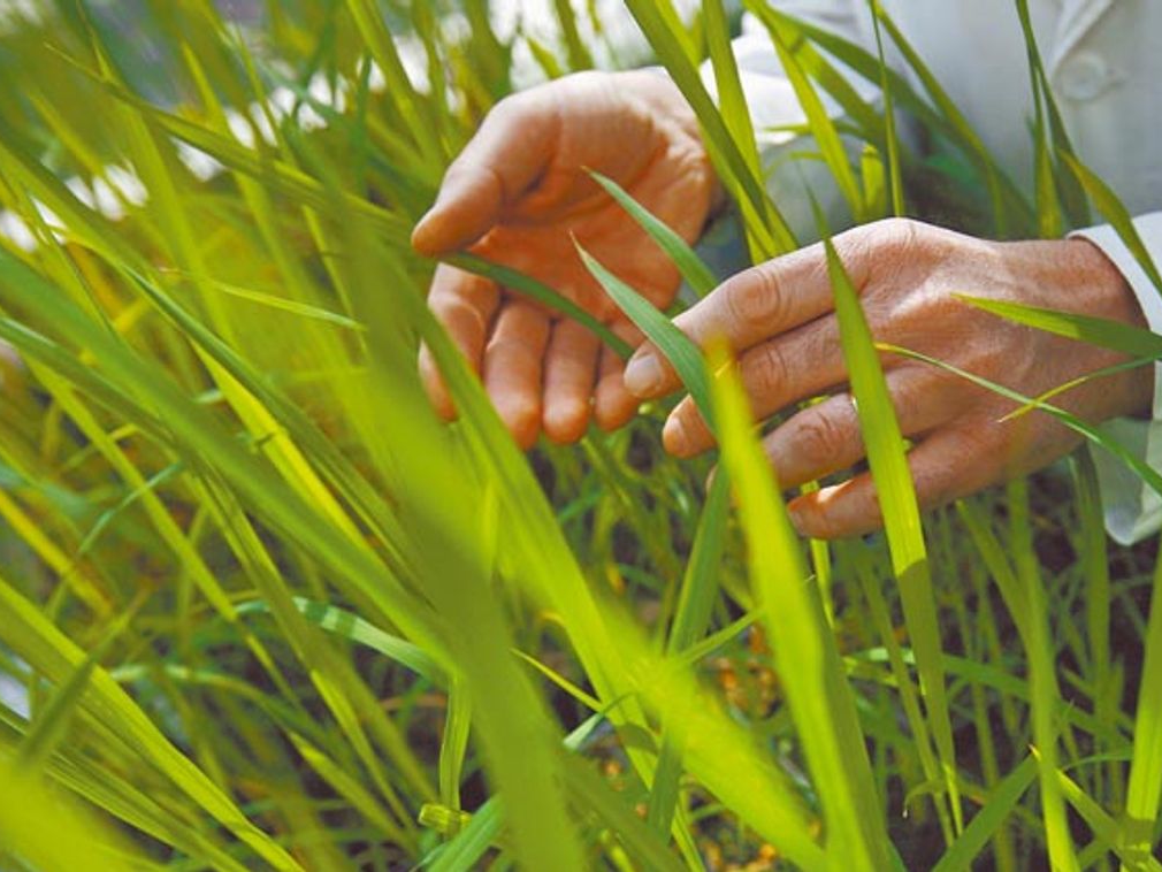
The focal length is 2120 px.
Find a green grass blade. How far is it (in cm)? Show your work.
Location: (896, 511)
Opposite edges: (832, 242), (957, 827)
Apparent size = √((957 - 832)² + (827 - 242)²) = 598 px
True size ≈ 16.9 cm
Depth = focal length · true size / apparent size = 2120 · 16.9 / 598 = 59.9 cm
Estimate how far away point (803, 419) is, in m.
0.793
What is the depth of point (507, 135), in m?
0.936
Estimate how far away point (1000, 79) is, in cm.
110.0
